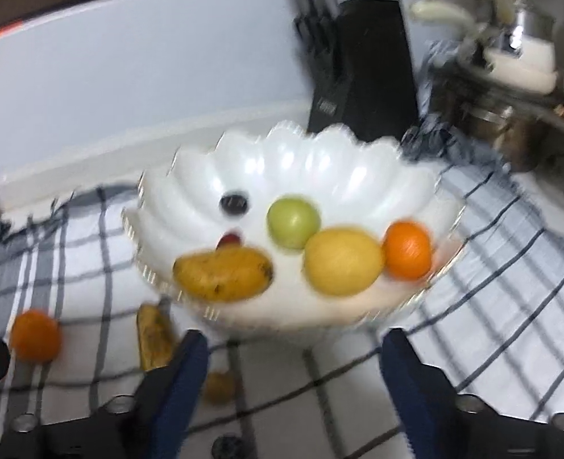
The small yellow fruit at pixel (220, 386) is at a depth of 20.4 cm.
The depth of the spotted banana at pixel (154, 335) minus the depth of the dark grape at pixel (228, 450) comes out to 5.3 cm.
The white scalloped bowl at pixel (335, 169) lies at roughly 38.7 cm from the camera.
The range from the camera to the yellow mango at pixel (224, 274) is 24.9 cm.
Between point (152, 82) and point (237, 273), the one that lies farther from the camera is point (152, 82).
The photo places point (7, 215) at a depth of 40.0 cm.
The camera's distance to point (135, 362) comes out to 23.4 cm.
The distance separating the yellow mango at pixel (224, 274) and the spotted banana at pixel (154, 335) is roughly 6.7 cm.
